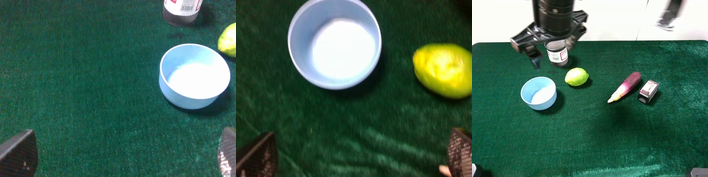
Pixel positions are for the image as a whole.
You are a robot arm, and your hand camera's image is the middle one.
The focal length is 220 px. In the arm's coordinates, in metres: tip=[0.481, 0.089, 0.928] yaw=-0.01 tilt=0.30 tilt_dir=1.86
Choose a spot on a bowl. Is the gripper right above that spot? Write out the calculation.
Bowl: at (334, 48)
Going straight down, the gripper lands at: (368, 95)
Error right in the image: about -0.050 m
Error up in the image: about 0.070 m
Image right, in the arm's axes = (cos(yaw), sin(yaw)) = (cos(-0.01), sin(-0.01)) = (1.000, -0.010)
Image up, in the arm's axes = (-sin(yaw), cos(yaw)) = (0.010, 1.000)
Move = error right * image right + error up * image up = -0.050 * (1.000, -0.010) + 0.070 * (0.010, 1.000) = (-0.049, 0.071) m
Target = tip + move = (0.481, 0.089) + (-0.049, 0.071) = (0.432, 0.160) m
Distance to move = sqrt((-0.049)^2 + 0.071^2) = 0.086 m
Lined up (within 0.02 m)? 0.086 >= 0.02, so no
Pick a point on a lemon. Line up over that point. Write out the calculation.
Lemon: at (443, 70)
Going straight down, the gripper lands at: (368, 95)
Error right in the image: about 0.088 m
Error up in the image: about 0.038 m
Image right, in the arm's axes = (cos(yaw), sin(yaw)) = (cos(-0.01), sin(-0.01)) = (1.000, -0.010)
Image up, in the arm's axes = (-sin(yaw), cos(yaw)) = (0.010, 1.000)
Move = error right * image right + error up * image up = 0.088 * (1.000, -0.010) + 0.038 * (0.010, 1.000) = (0.088, 0.037) m
Target = tip + move = (0.481, 0.089) + (0.088, 0.037) = (0.569, 0.126) m
Distance to move = sqrt(0.088^2 + 0.037^2) = 0.095 m
Lined up before moving (within 0.02 m)? 0.095 >= 0.02, so no
